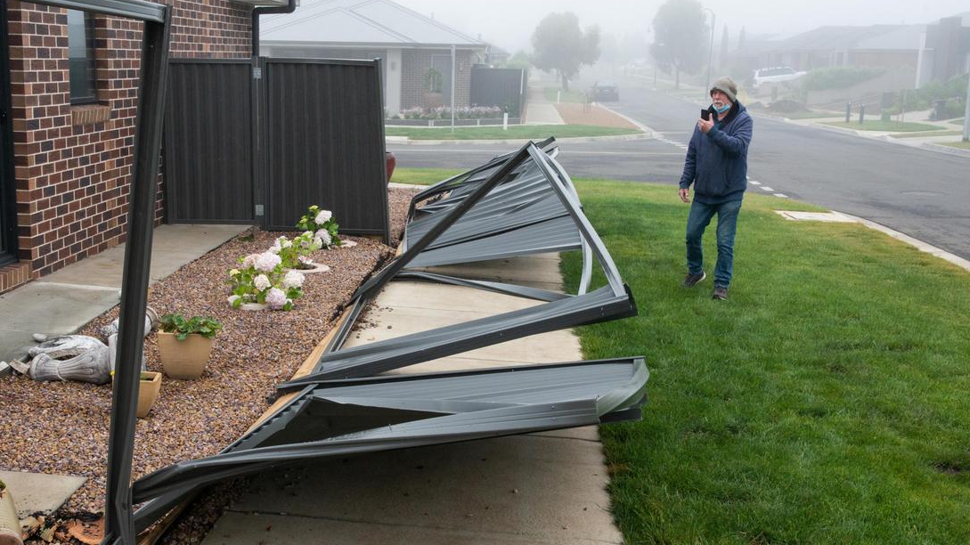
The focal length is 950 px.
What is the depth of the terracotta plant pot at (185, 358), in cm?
535.5
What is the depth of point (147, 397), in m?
4.699
